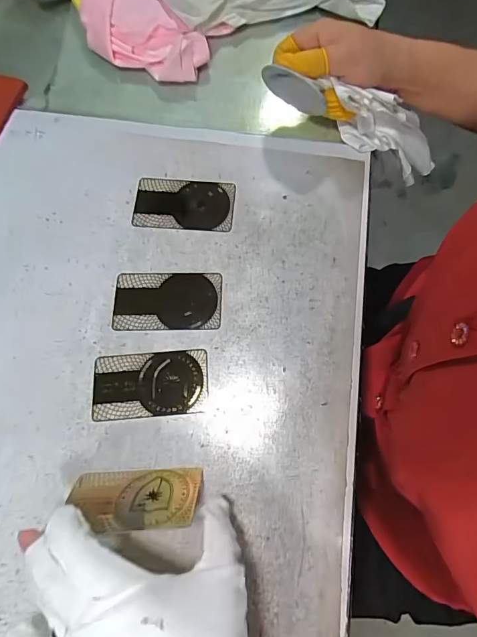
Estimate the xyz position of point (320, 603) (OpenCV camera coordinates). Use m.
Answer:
(0.057, 0.190, 0.270)

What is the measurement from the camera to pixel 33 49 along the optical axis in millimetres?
445

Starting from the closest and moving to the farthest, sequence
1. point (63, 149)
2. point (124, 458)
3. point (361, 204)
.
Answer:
point (124, 458) → point (361, 204) → point (63, 149)

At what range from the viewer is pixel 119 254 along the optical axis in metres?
0.358

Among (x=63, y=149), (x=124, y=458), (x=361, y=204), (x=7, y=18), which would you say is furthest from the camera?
(x=7, y=18)

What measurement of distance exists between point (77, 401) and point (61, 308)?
3.04 inches

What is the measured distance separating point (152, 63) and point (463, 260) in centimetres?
36.4

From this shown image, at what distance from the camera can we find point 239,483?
0.975 ft

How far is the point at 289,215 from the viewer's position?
1.147 feet

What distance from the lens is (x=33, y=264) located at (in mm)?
362

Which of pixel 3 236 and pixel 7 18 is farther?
pixel 7 18

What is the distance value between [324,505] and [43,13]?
1.832 ft

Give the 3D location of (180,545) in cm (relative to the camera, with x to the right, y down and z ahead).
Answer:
(-3.7, 15.7, 29.4)

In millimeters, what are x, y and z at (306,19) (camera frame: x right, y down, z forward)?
(75, -321, 416)

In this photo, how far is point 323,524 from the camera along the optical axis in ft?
0.926

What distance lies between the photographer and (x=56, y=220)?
374 mm

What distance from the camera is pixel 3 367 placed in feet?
1.115

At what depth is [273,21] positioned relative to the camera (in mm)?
416

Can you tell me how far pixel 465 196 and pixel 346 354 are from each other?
1.138 metres

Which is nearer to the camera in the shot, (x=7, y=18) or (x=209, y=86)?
(x=209, y=86)

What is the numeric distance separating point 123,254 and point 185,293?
0.065 metres

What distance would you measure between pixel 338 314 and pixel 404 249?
38.90 inches
